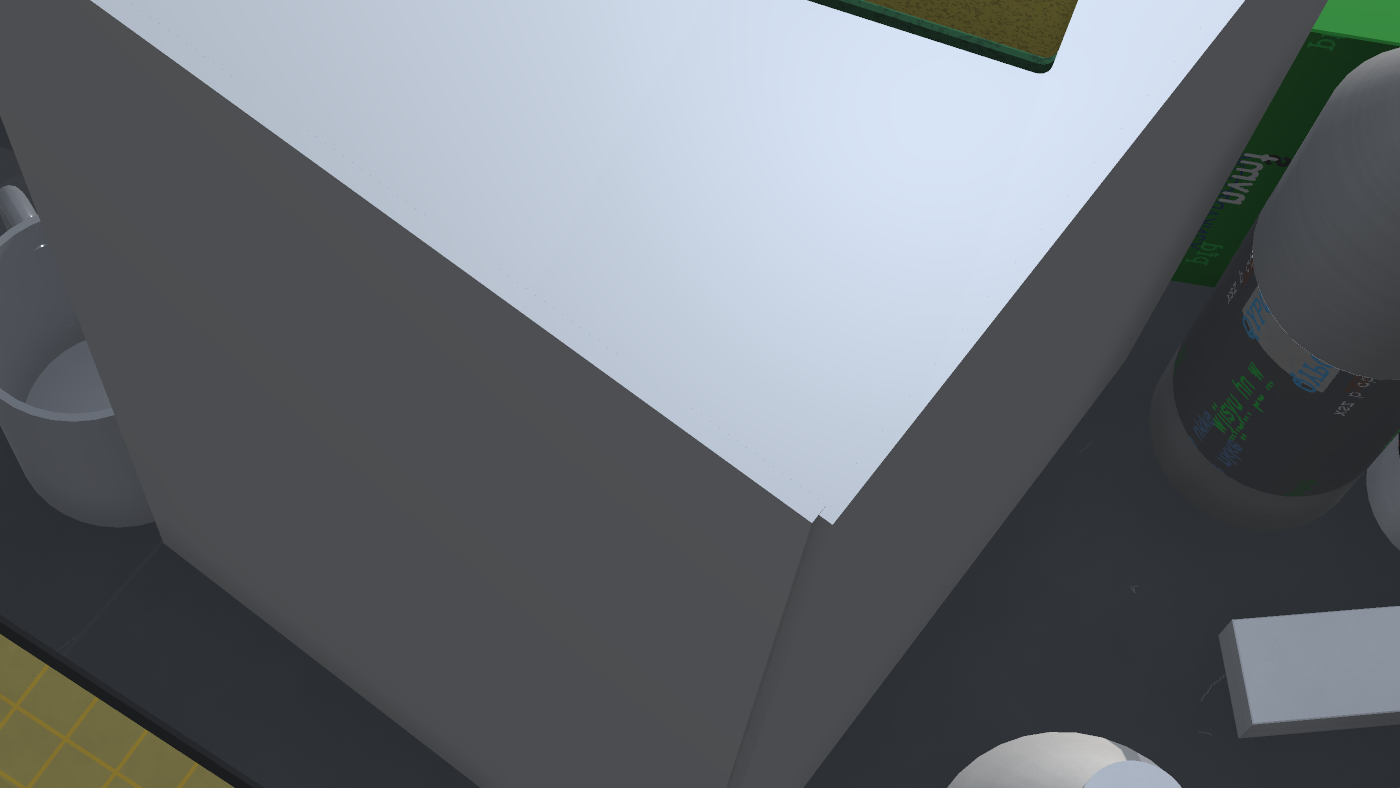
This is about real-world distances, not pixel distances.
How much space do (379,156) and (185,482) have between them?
352 mm

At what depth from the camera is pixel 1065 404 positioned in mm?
885

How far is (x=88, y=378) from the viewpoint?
99.2 cm

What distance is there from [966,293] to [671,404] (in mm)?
69

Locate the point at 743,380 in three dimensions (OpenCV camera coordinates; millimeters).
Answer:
(9, -3, 522)

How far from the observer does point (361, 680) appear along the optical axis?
36.63 inches

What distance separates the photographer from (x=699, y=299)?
1.736 feet

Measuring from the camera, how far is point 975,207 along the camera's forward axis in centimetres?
54.2

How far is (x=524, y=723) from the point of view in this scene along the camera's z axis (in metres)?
0.814

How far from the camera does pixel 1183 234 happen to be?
34.09 inches

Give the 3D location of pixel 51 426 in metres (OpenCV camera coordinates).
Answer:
(-0.229, 0.011, 0.879)

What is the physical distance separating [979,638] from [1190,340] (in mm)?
142

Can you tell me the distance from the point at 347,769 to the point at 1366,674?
393 millimetres

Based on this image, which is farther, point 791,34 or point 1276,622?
point 1276,622

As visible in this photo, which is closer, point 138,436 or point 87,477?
point 138,436

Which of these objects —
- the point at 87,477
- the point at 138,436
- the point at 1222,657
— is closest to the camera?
the point at 138,436

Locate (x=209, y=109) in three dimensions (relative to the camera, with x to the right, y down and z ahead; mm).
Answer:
(-109, -63, 552)

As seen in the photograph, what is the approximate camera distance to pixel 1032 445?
34.25 inches

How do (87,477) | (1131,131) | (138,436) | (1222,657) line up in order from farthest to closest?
(1222,657) → (87,477) → (138,436) → (1131,131)

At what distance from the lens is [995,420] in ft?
2.247

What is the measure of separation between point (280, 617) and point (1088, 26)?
47.8 cm

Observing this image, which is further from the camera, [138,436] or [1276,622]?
[1276,622]

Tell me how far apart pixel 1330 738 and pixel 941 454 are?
1.385 ft
